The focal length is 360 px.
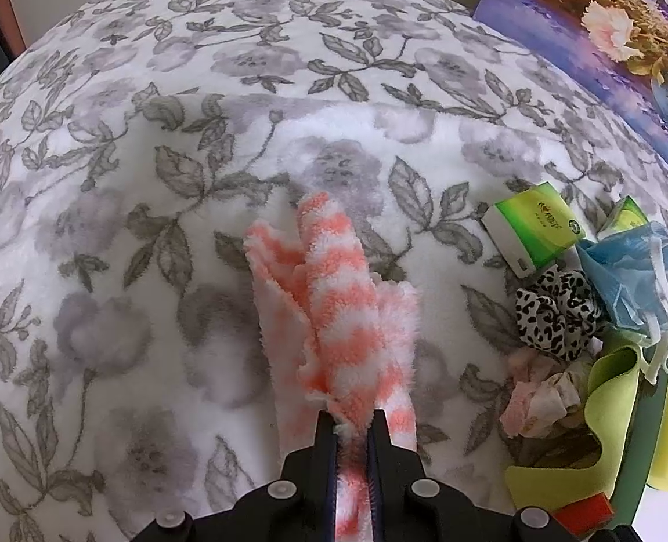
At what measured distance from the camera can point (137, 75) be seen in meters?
0.242

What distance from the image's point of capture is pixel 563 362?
0.528 feet

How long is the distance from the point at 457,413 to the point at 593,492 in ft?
0.296

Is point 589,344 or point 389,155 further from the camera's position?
point 389,155

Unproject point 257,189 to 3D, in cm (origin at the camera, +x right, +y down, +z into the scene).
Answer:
(-4.5, -4.9, 20.6)

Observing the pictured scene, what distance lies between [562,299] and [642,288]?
0.156 ft

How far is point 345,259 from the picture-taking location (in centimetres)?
14.4

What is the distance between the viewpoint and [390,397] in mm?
121

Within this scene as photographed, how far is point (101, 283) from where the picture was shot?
0.174 m

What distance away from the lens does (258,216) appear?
0.199m

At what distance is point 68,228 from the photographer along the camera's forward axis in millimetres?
183

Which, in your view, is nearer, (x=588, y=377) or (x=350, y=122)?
(x=588, y=377)

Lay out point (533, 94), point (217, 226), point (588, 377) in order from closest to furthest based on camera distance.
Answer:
point (588, 377) < point (217, 226) < point (533, 94)

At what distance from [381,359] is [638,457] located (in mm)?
220

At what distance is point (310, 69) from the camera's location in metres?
0.256

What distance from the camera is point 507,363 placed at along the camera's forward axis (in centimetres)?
18.5

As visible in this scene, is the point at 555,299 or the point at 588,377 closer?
the point at 588,377

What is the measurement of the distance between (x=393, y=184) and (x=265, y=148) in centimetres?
8.4

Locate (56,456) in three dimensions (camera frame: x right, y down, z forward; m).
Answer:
(-0.159, 0.094, 0.133)

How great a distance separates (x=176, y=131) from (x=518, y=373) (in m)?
0.268

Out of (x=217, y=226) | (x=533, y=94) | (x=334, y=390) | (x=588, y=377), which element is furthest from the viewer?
(x=533, y=94)

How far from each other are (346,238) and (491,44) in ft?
1.141

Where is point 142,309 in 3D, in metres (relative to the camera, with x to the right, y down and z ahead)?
(-0.103, 0.017, 0.171)
